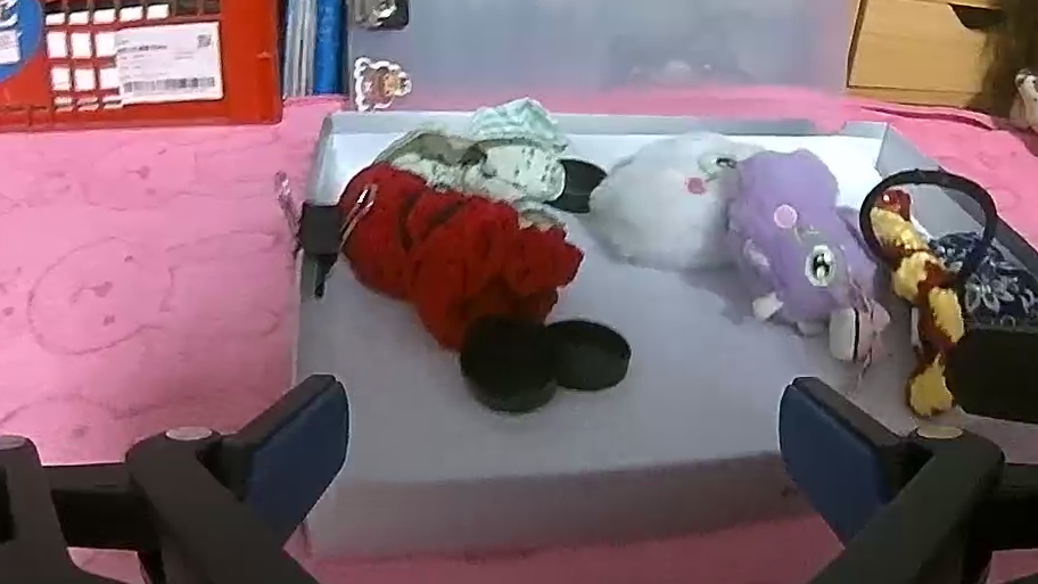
### If this photo were rotated 180 degrees, would the purple plush at (802, 260) end up to the right or left of the black round disc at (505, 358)?
left

### To reach the black round disc starting at the purple plush at (802, 260), which would be the wrong way to move in the image, right or left?
right

### Suppose the image is mirrored so that its left and right trade places. Is the pink cloth at (82, 295) then on the left or right side?
right

### Starting a slow downward pan at the top of the picture, which would a viewer see before the other: the white plush at (658, 208) or the black round disc?
the white plush

### Reading the photo row by row from the top, which of the white plush at (658, 208) or the black round disc would you reach first?
the white plush

